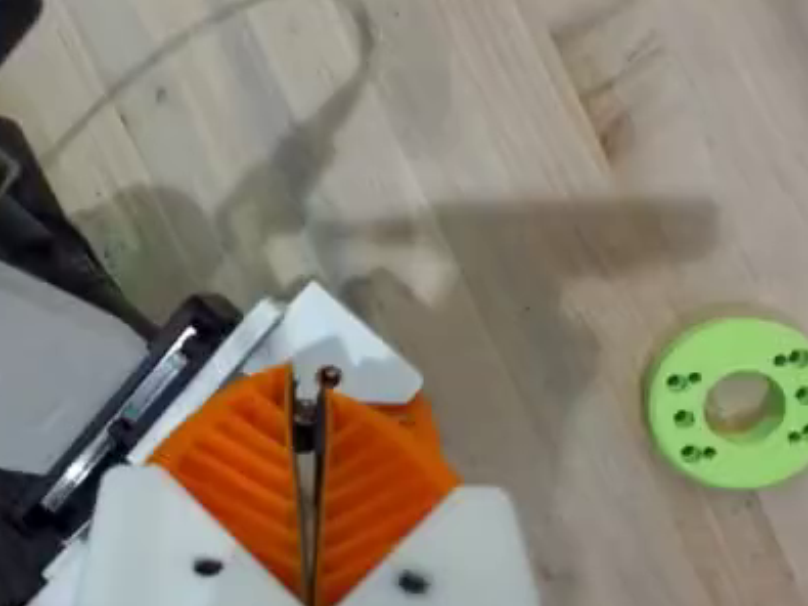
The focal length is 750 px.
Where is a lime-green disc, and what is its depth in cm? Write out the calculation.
Location: (739, 455)
Endpoints: (742, 318), (742, 488)
Span in the image = 488 - 318 = 170 px
Real span ~ 8.7 cm
Depth = focal length * real span / span in the image = 750 * 8.7 / 170 = 38.4 cm
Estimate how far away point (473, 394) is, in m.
0.418
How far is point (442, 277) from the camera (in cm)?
41.1
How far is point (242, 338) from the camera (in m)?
0.241
